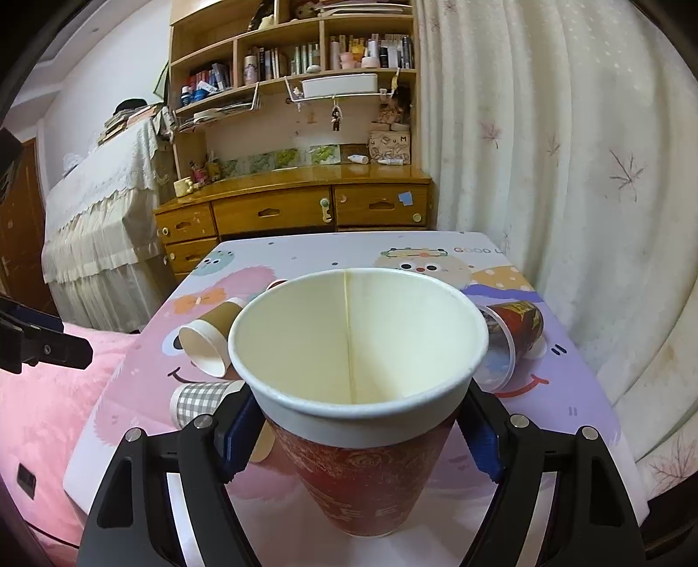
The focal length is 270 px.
If I'm looking through this camera, how far away is pixel <376, 361>, in m? Round it. Number only.
0.12
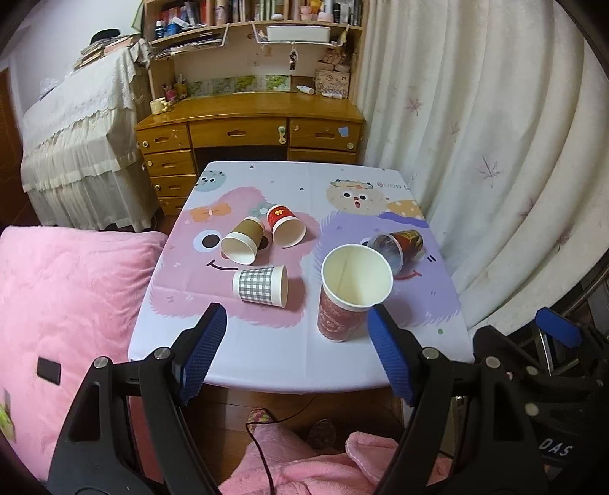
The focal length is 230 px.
If I'm looking through this camera, how far away is pixel <416, 182>, in m? Round it. Number only.
0.70
